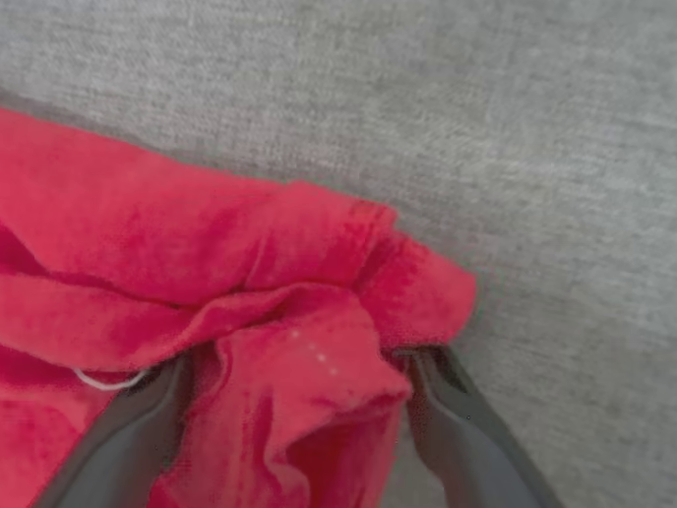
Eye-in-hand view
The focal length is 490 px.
(1) What's the distance from my viewpoint to pixel 371,328? Use metres. Tell me briefly.
Solution: The camera is 0.084 m from pixel 371,328.
(2) Kindly provide the distance between pixel 365,269 and pixel 658,144. Use metres. Tell me briefly.
Solution: approx 0.053 m
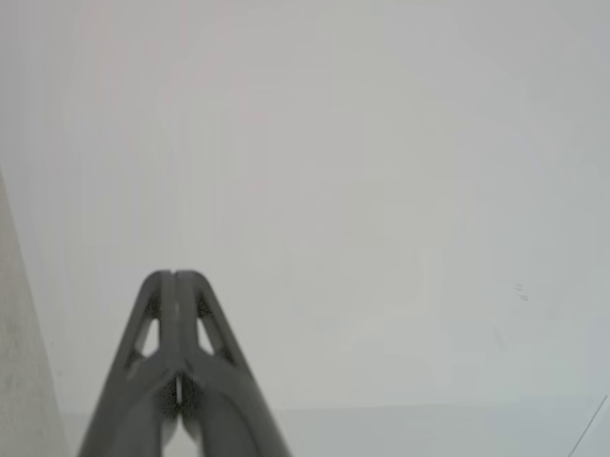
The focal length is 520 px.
(3) What's the distance from my viewpoint to pixel 395,129? Use metres. Tell me briefly.
Solution: The camera is 0.596 m from pixel 395,129.
(4) Kindly provide the distance between pixel 197,219 and pixel 80,257. Use metres. Tell me briefly.
Solution: approx 0.161 m
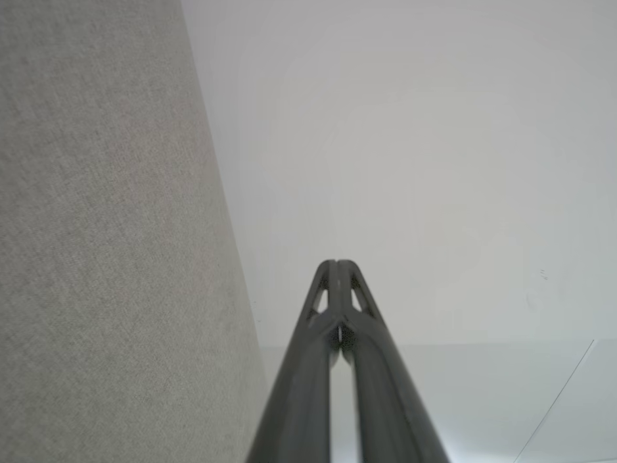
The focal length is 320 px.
(5) What's the distance from my viewpoint to pixel 230,438? Use metres. Tell me briefly.
Solution: The camera is 0.410 m from pixel 230,438.
(6) Kindly provide the distance between pixel 186,138 and pixel 439,116. Use metres. Tell me briefly.
Solution: approx 0.381 m
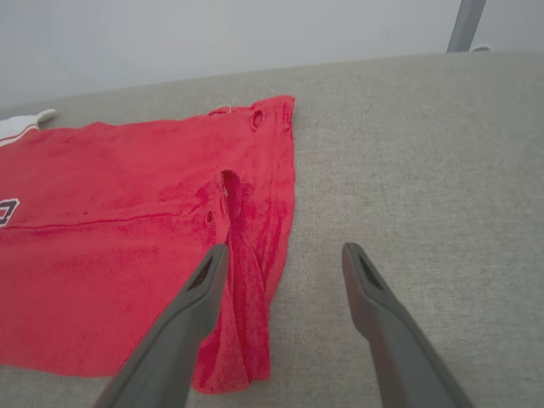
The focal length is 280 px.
(7) What's the distance from my viewpoint to pixel 353,188? Use metres. Tell me briefly.
Solution: The camera is 0.202 m from pixel 353,188.
(8) Kindly provide the distance between pixel 141,234 and pixel 353,188. Use metres. Tell me briefly.
Solution: approx 0.152 m
